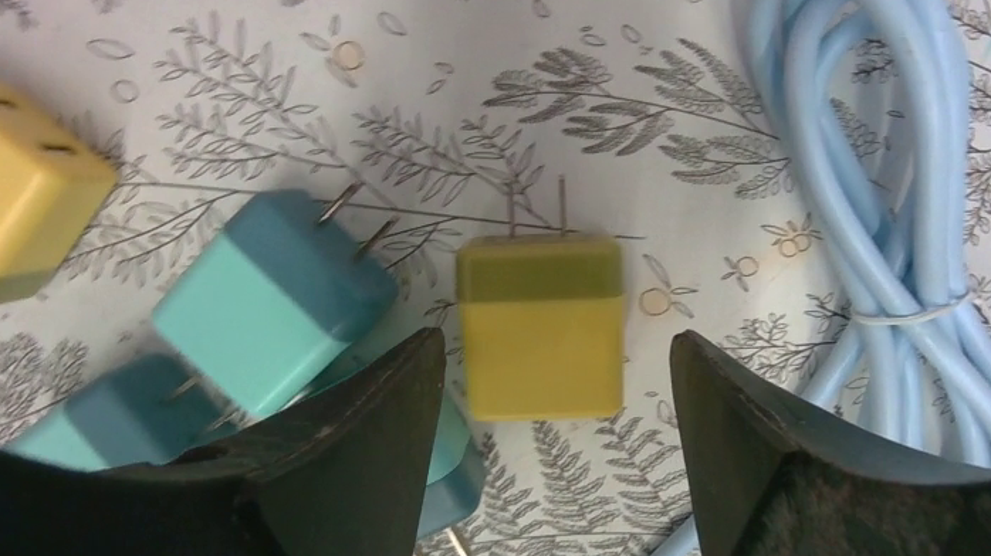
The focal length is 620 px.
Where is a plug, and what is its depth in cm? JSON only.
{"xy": [33, 183], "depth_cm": 14.5}
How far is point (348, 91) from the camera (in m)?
0.166
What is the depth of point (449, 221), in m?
0.171
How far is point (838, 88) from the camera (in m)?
0.166
